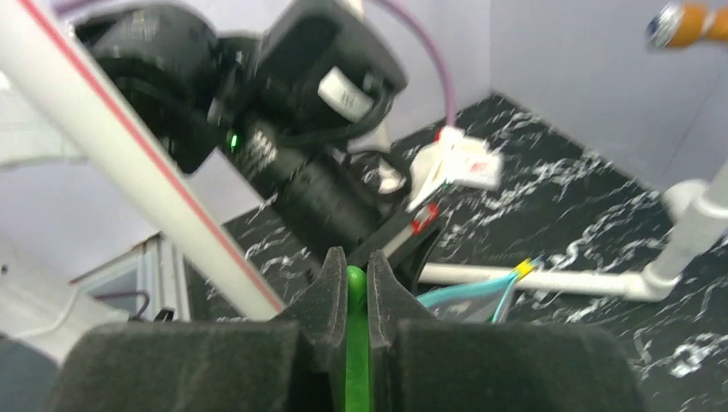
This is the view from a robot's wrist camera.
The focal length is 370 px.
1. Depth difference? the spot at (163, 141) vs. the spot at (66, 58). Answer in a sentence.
The additional distance from the camera to the spot at (163, 141), beyond the spot at (66, 58), is 6.2cm.
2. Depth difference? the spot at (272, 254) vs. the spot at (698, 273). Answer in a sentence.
The additional distance from the camera to the spot at (272, 254), beyond the spot at (698, 273), is 18.3cm.
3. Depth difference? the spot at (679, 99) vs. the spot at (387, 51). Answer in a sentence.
The additional distance from the camera to the spot at (679, 99), beyond the spot at (387, 51), is 28.7cm.
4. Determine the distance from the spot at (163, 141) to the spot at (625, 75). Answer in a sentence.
The distance separating the spot at (163, 141) and the spot at (625, 75) is roughly 61.1cm.
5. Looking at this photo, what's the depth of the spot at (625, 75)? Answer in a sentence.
The spot at (625, 75) has a depth from the camera of 53.2cm.
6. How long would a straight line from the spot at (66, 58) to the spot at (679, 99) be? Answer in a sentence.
The direct distance between the spot at (66, 58) and the spot at (679, 99) works out to 62.9cm.
